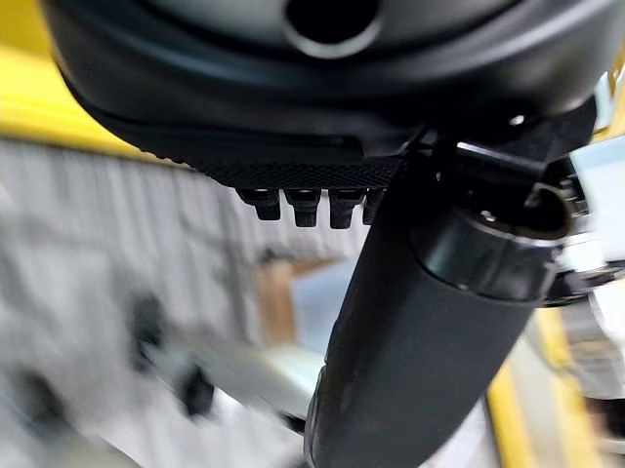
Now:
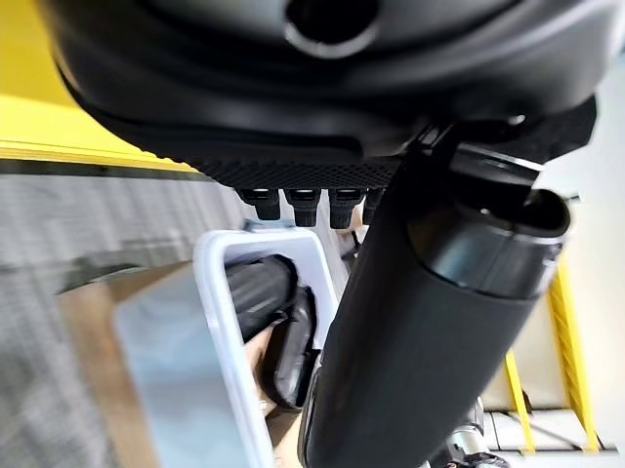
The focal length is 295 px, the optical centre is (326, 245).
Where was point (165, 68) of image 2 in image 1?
on the gripper
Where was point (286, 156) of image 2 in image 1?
on the gripper
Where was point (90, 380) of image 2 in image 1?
[254, 318]
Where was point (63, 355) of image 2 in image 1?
[244, 296]
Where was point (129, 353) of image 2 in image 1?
[288, 302]
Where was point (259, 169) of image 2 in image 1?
on the gripper
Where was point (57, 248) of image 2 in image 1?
[252, 226]
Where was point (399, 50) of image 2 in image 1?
on the gripper
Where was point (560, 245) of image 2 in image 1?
on the gripper
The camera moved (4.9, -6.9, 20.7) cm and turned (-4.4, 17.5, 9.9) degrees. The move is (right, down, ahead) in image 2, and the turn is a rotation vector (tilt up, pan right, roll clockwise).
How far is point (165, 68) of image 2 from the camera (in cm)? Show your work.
Same point in image 1: it moves with the camera, so can't triangulate
Depth by eye ≈ 5.2 cm
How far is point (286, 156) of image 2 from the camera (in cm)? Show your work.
Same point in image 1: it moves with the camera, so can't triangulate
Depth by eye ≈ 6.6 cm
